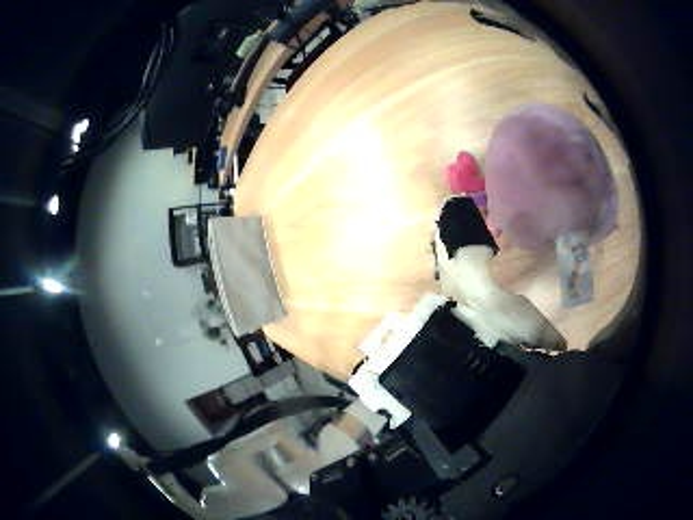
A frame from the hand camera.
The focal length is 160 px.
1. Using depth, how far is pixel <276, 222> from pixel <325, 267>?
My estimate is 21.6 cm.
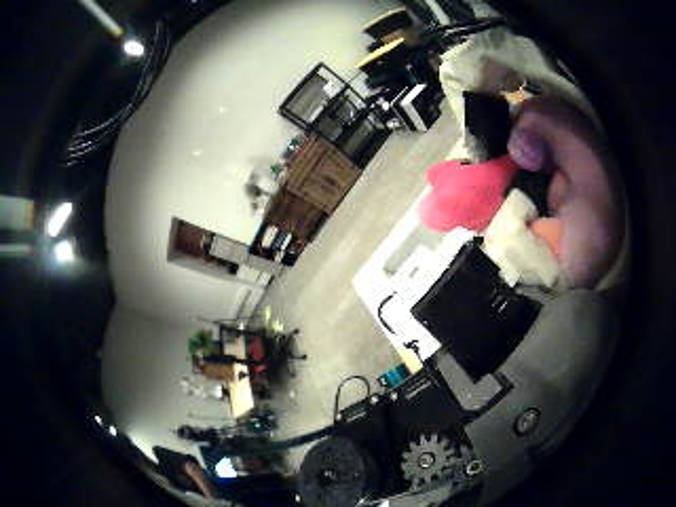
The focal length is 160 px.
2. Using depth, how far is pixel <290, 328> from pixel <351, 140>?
My estimate is 312.3 cm.
